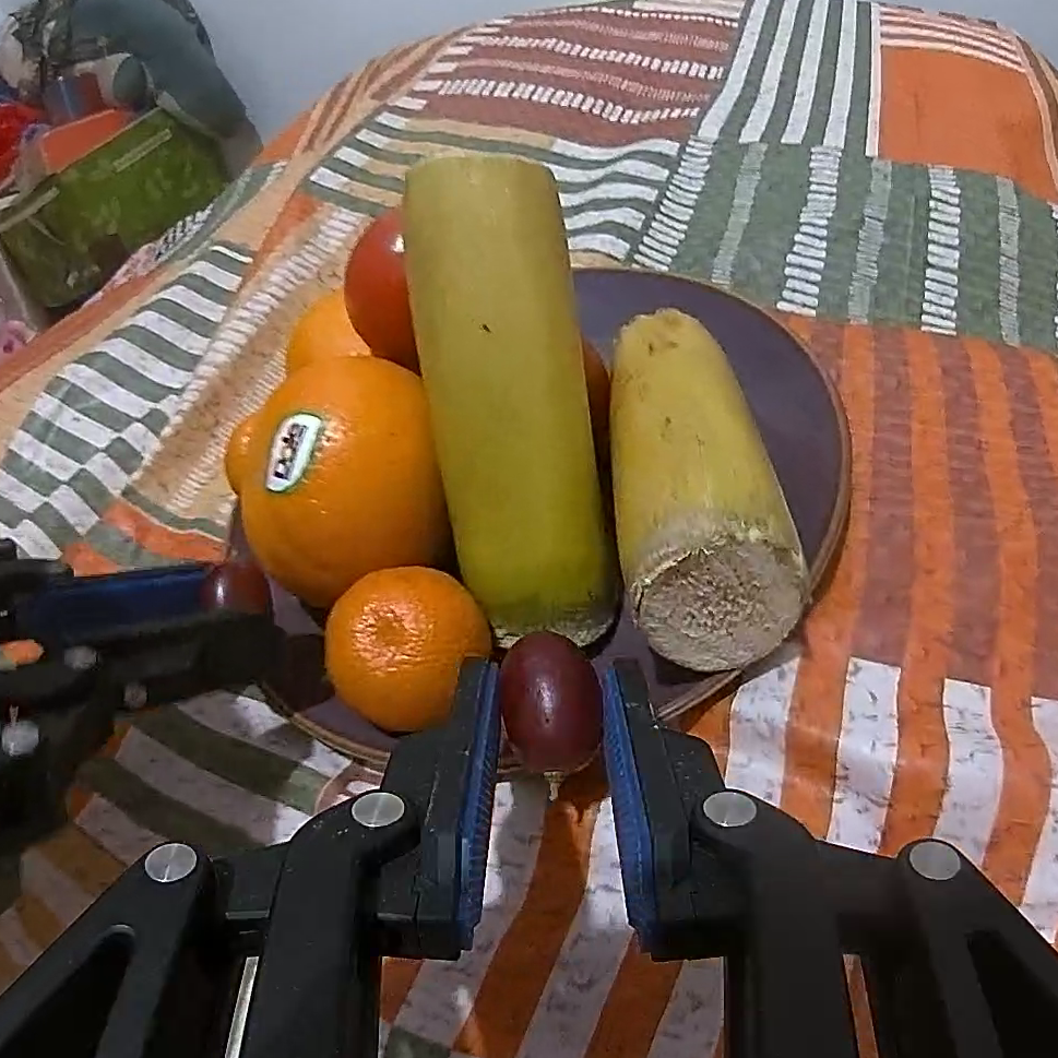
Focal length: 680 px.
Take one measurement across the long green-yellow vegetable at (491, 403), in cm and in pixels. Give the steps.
Physical size ≈ 3.4 cm
Opposite edges: (431, 412), (585, 390)
Size in pixels = √((585 - 431)² + (412 - 390)²) = 156 px
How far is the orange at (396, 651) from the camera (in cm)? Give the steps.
Physical size ≈ 3.6 cm
Opposite edges: (355, 709), (451, 576)
Size in pixels = √((451 - 355)² + (709 - 576)²) = 164 px
Depth = focal length · physical size / size in pixels = 680 · 3.6 / 164 = 14.9 cm
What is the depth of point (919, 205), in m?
0.27
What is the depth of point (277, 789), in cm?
15.1
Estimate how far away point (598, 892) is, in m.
0.12
